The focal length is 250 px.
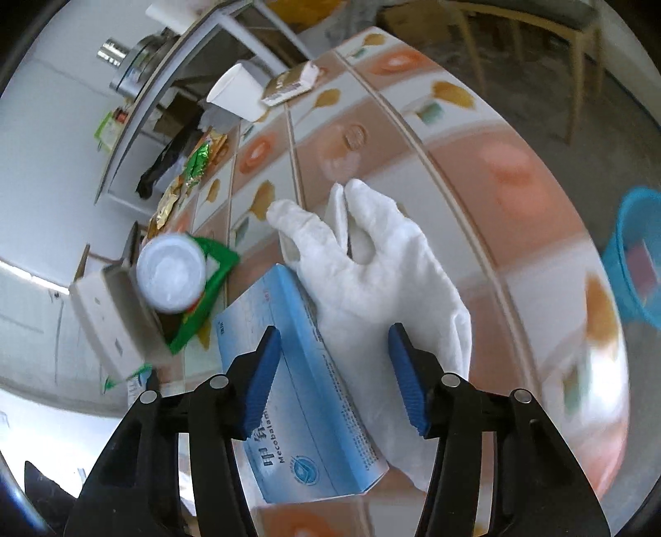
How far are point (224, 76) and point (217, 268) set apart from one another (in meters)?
0.297

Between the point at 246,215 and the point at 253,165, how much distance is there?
2.95 inches

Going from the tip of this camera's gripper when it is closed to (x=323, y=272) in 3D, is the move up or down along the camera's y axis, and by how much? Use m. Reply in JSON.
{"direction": "up", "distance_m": 0.035}

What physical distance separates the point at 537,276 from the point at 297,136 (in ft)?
0.797

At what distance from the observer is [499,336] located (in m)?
0.094

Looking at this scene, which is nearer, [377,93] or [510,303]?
[510,303]

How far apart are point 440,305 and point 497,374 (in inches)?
1.70

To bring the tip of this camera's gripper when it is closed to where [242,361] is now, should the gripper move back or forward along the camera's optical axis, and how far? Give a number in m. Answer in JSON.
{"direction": "back", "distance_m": 0.042}

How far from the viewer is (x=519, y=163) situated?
0.114 meters

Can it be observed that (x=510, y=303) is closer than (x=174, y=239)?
Yes

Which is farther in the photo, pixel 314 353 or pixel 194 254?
pixel 194 254

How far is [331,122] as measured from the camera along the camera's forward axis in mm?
213

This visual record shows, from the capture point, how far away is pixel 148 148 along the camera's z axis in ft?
3.967

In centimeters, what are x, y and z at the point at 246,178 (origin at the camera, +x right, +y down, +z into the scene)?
(-10.5, -10.7, 26.7)

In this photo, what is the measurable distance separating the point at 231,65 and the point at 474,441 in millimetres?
1899

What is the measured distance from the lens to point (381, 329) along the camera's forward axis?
118 millimetres

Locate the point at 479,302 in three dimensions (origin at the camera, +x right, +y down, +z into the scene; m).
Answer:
(0.066, 0.015, 0.104)

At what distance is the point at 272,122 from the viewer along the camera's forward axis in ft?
0.941

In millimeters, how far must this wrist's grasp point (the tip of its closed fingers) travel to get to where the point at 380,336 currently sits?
23

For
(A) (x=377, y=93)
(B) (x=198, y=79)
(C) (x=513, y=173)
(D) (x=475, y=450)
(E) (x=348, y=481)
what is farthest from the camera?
(B) (x=198, y=79)

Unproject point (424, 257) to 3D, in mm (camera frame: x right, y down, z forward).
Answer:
(43, -6, 119)

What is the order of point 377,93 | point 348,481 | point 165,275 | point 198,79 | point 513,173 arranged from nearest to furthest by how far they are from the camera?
point 348,481
point 513,173
point 165,275
point 377,93
point 198,79

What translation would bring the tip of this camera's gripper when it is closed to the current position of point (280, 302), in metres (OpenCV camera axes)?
(-0.031, -0.020, 0.004)

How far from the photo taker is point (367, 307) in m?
0.123

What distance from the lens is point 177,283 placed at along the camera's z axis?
17.6 centimetres

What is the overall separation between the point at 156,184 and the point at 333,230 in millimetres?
1393

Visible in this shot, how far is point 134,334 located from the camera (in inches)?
5.21
